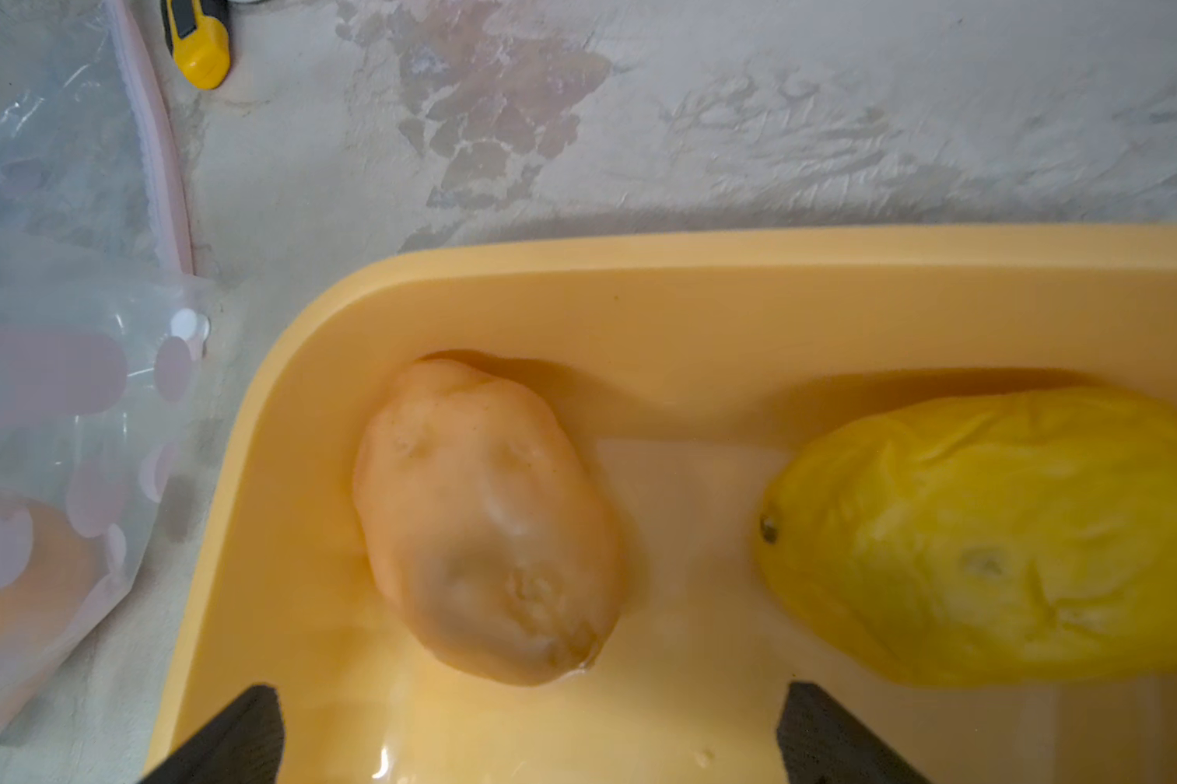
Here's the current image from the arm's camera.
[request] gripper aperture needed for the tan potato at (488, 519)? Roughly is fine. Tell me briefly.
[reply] Looks like 6 centimeters.
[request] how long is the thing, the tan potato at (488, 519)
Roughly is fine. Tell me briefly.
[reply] I'd say 9 centimeters.
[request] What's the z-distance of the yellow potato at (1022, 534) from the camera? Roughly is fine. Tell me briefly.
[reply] I'd estimate 10 centimeters.
